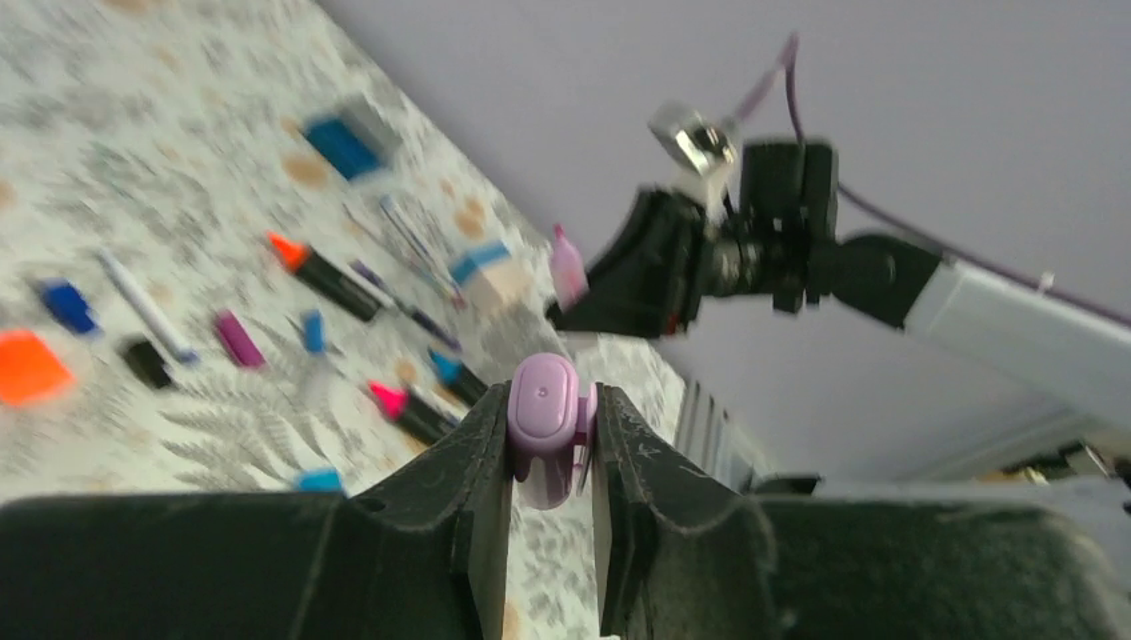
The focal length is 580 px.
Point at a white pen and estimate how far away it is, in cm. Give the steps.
Location: (175, 343)
Edges: (98, 250), (191, 362)
Size in the image = √((191 - 98)² + (362 - 250)²) = 146 px
Actual size ≈ 9.1 cm
Distance from the camera = focal length × actual size / size in the image = 580 × 9.1 / 146 = 36.2 cm
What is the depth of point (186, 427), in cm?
32.4
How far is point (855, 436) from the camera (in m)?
0.785
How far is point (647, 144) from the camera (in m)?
0.684
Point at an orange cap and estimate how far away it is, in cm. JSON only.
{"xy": [292, 252], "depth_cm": 43.4}
